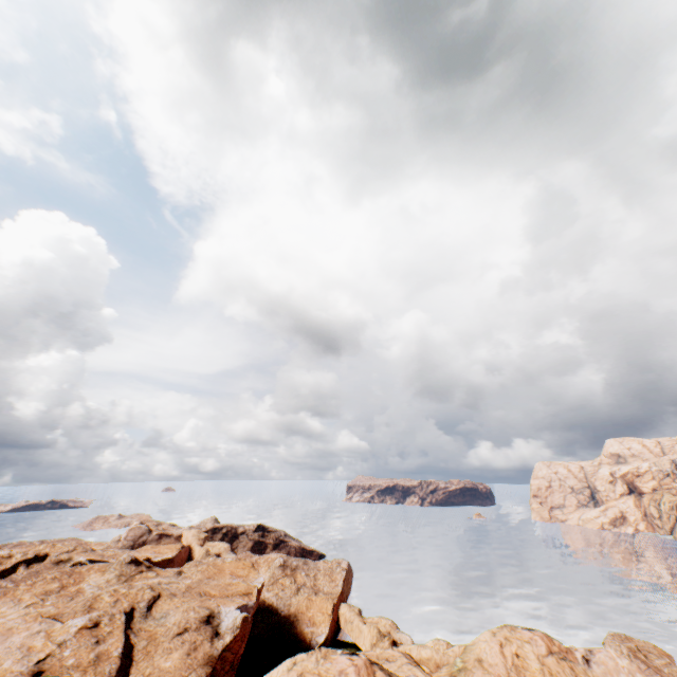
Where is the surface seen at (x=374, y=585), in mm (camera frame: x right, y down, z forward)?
(8396, 56824, 77875)

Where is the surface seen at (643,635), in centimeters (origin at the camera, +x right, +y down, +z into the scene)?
(5102, 4961, 5659)

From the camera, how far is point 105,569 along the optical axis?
5269 cm

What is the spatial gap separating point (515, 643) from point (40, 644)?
46.0m

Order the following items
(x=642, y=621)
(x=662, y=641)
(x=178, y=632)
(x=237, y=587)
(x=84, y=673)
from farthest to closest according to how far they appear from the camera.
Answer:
1. (x=642, y=621)
2. (x=662, y=641)
3. (x=237, y=587)
4. (x=178, y=632)
5. (x=84, y=673)

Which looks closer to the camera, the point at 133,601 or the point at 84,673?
the point at 84,673

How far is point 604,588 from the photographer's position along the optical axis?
77375mm

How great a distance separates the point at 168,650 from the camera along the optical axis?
105ft

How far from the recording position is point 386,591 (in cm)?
7419

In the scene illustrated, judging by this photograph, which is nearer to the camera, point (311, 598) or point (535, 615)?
point (311, 598)

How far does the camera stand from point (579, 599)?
71.2m

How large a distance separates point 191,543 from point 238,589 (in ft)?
144

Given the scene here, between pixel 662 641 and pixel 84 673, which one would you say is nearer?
pixel 84 673

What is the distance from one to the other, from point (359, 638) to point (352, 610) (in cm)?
411

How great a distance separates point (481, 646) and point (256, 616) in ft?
115

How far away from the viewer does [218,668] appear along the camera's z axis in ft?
102

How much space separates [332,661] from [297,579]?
45.9 m

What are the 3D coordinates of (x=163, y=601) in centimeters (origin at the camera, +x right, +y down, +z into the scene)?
(-2030, 3048, 3925)

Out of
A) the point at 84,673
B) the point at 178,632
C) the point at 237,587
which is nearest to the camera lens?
the point at 84,673

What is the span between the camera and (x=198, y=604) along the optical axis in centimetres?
3659

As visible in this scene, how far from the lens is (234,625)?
111 ft

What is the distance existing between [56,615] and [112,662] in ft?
50.1

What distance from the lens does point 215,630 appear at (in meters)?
33.6
